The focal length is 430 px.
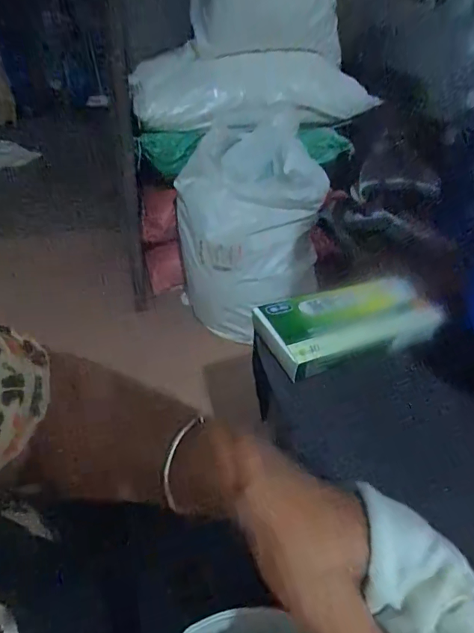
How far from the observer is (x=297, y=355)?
372 millimetres

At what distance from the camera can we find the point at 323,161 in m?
1.28

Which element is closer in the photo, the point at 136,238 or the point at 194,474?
the point at 194,474

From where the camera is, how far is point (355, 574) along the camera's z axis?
184 millimetres

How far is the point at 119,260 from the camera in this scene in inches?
50.27

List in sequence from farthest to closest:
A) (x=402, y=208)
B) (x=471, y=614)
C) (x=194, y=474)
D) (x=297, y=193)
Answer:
(x=402, y=208) → (x=297, y=193) → (x=194, y=474) → (x=471, y=614)

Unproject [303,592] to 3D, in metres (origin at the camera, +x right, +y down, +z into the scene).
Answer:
(0.030, 0.124, 0.189)

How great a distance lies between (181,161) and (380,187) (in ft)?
2.24

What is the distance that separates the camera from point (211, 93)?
1.05m

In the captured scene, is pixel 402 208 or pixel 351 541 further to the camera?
pixel 402 208

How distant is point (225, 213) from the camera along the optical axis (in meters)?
1.03

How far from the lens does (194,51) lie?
1091 mm

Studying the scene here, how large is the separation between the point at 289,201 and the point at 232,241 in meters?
0.17

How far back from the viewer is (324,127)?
3.903ft

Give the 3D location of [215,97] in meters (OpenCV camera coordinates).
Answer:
(-0.051, -0.523, 1.053)

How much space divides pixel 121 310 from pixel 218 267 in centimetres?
34.7

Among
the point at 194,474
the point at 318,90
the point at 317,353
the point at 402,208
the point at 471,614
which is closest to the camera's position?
the point at 471,614

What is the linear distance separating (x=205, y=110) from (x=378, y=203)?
2.309 feet

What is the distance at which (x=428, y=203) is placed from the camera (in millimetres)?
1492

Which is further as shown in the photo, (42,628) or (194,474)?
(194,474)

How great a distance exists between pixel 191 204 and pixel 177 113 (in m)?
0.22

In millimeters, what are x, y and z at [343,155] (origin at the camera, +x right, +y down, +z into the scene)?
(312, -470, 1284)

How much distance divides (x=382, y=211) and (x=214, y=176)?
28.98 inches
